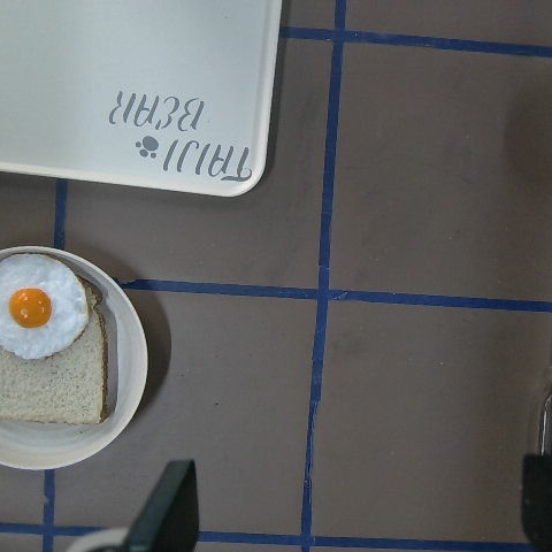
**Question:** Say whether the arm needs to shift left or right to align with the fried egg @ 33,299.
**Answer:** Left

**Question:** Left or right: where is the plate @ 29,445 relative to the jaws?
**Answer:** Left

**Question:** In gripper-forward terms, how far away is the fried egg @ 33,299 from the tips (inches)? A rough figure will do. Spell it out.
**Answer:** Twelve inches

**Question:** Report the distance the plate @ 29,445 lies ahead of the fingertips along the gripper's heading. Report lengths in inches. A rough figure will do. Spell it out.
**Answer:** Thirteen inches

